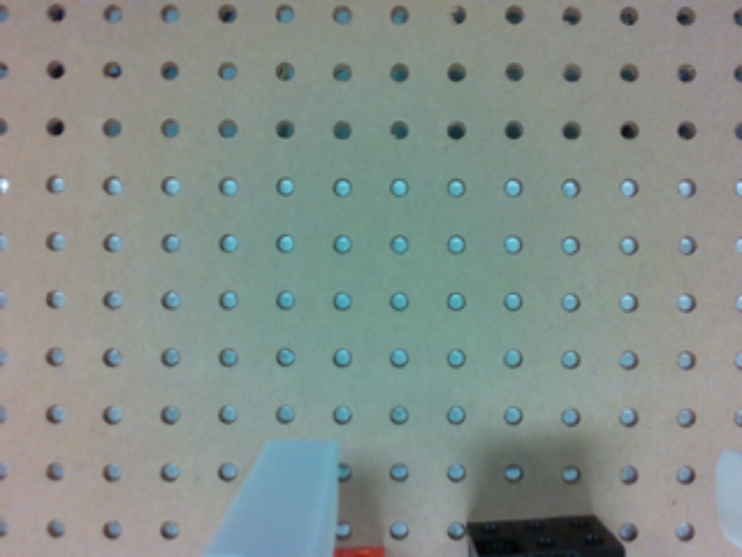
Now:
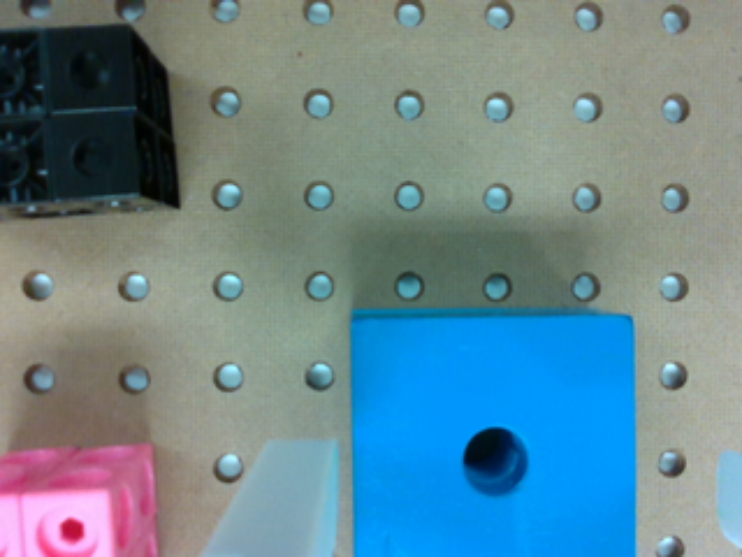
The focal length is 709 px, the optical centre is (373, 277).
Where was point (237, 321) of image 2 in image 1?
out of view
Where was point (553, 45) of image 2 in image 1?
out of view
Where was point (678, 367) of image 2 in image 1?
out of view
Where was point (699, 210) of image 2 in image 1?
out of view
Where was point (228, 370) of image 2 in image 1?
out of view
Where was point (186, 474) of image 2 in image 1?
out of view
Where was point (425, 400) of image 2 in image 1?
out of view
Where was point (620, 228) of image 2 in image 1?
out of view
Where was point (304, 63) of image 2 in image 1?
[676, 508]
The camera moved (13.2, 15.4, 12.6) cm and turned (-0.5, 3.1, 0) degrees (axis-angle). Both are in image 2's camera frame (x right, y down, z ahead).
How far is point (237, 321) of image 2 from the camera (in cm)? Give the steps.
In image 1: out of view, so can't triangulate
Estimated depth ≈ 19.2 cm
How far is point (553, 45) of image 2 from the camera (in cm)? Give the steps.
In image 1: out of view, so can't triangulate
Estimated depth ≈ 19.5 cm
